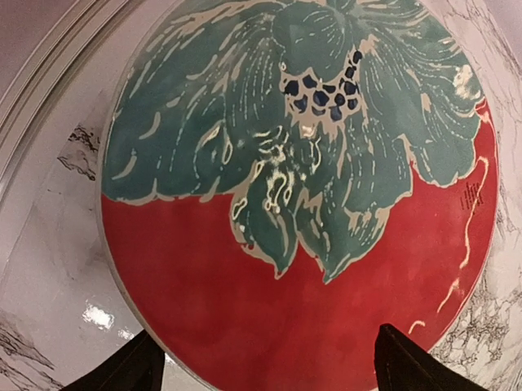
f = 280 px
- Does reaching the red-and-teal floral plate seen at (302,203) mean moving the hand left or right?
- right
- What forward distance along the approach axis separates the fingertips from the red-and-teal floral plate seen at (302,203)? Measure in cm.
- 3.9 centimeters
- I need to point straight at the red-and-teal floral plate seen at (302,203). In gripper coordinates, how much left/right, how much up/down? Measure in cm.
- right: 1.4 centimeters, then up: 4.0 centimeters
